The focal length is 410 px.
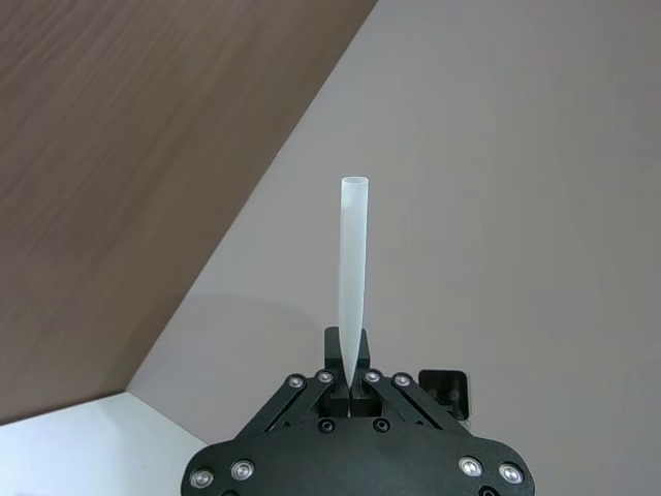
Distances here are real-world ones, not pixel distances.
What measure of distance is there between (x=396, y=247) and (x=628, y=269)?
32.7 centimetres

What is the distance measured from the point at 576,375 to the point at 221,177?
572mm

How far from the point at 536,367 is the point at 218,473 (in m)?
0.573

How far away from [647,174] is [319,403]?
25.56 inches

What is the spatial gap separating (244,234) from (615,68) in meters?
0.624

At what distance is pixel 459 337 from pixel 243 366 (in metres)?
0.338

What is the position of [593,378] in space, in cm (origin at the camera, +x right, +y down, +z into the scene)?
(36.7, 17.9, 56.0)

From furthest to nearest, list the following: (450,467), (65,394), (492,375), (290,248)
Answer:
(290,248) > (492,375) > (65,394) > (450,467)

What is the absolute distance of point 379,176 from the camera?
65.1 centimetres

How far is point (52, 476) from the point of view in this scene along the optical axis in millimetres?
403

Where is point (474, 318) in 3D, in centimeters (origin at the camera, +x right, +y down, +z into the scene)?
(21.4, 10.2, 59.9)

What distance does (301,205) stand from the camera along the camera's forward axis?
67.3cm

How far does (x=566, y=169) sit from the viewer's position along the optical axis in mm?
600

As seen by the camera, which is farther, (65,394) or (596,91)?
(596,91)

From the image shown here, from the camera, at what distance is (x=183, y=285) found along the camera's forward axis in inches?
25.70

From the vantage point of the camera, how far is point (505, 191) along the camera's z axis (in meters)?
0.613

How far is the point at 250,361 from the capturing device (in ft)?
2.127

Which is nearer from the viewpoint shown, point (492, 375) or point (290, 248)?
point (492, 375)

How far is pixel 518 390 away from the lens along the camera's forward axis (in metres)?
0.575

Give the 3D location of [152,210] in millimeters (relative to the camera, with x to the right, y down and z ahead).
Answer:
(-206, -46, 470)

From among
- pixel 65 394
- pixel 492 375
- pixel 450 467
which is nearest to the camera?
pixel 450 467

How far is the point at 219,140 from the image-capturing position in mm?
515

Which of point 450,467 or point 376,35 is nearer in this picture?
point 450,467
